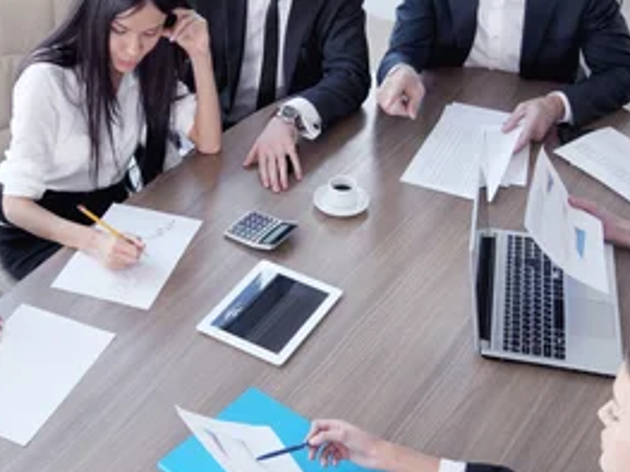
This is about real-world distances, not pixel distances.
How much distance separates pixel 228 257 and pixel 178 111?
56 centimetres

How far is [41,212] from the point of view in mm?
1776

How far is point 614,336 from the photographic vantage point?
1523 mm

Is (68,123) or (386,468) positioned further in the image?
(68,123)

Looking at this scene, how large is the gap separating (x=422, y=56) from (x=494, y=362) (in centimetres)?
125

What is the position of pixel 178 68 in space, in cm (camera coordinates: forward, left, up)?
(208, 33, 40)

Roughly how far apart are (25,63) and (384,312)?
3.16 feet

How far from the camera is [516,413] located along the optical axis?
4.51 ft

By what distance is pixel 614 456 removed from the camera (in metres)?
1.04

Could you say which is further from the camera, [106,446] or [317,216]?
[317,216]

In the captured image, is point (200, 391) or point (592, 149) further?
point (592, 149)

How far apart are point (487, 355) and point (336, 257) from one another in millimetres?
365

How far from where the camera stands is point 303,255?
168 cm

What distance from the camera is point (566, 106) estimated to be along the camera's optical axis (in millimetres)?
2178

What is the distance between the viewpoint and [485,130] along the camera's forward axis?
216 cm

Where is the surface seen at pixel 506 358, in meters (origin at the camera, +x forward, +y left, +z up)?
(1.47, -0.32, -0.21)

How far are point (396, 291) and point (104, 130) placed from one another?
0.78 metres

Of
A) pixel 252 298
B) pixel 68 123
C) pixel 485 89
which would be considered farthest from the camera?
pixel 485 89

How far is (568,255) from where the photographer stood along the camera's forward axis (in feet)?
4.86

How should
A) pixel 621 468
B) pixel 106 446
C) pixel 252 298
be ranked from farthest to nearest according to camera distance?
pixel 252 298
pixel 106 446
pixel 621 468

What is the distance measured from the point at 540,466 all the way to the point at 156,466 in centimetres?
56

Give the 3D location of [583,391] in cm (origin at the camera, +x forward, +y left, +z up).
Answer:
(142, -43, -25)

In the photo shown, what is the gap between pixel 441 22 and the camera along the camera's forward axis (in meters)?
2.52
